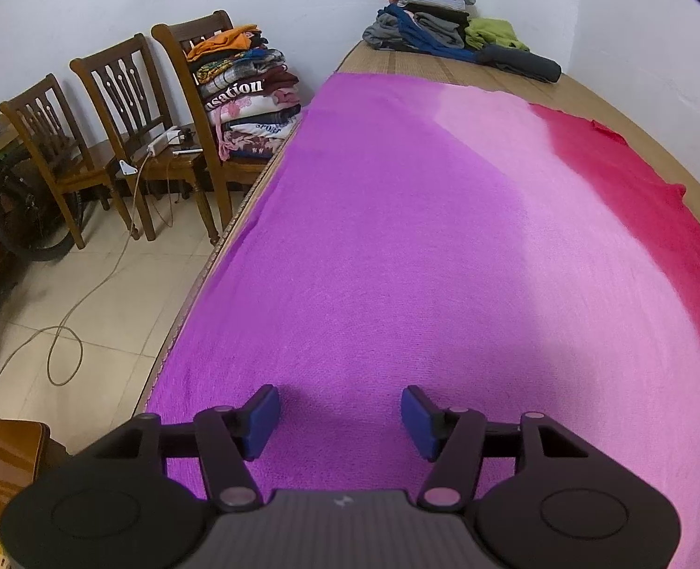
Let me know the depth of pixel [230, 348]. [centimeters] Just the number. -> 17.1
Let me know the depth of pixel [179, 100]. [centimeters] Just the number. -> 133.3
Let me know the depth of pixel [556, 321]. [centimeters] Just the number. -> 18.9
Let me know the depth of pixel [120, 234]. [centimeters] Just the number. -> 146.7
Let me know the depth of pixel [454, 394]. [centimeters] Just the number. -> 15.2
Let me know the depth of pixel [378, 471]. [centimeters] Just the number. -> 12.7
